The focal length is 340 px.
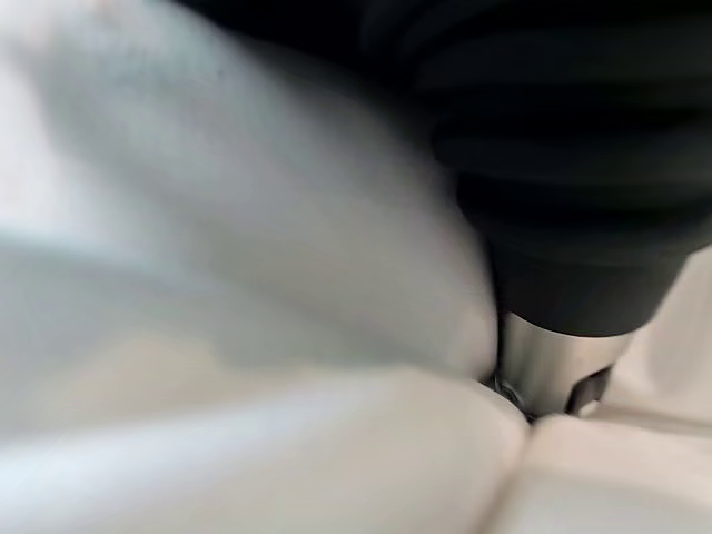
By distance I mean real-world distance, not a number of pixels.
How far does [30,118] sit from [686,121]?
0.160 metres

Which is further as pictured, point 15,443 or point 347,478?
point 347,478

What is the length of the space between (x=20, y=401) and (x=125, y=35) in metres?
0.084

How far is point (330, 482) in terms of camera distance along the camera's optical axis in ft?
0.329

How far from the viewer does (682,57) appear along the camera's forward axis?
0.056 m

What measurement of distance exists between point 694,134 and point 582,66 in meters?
0.049

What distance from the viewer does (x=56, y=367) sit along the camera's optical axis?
7.7 cm

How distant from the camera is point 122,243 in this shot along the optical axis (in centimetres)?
8.5

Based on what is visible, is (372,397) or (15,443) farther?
(372,397)

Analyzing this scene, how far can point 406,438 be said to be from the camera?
0.387ft

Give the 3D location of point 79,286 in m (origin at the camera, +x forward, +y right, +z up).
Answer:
(0.080, -0.068, -0.002)

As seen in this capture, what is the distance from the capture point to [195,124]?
0.086 metres

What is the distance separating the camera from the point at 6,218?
0.082m

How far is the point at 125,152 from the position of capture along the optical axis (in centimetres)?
8.2

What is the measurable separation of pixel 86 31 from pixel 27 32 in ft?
0.058

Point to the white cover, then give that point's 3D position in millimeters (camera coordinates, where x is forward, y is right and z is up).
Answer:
(224, 334), at (95, -40, -16)

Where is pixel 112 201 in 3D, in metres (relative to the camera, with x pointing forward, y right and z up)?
(0.083, -0.062, 0.019)
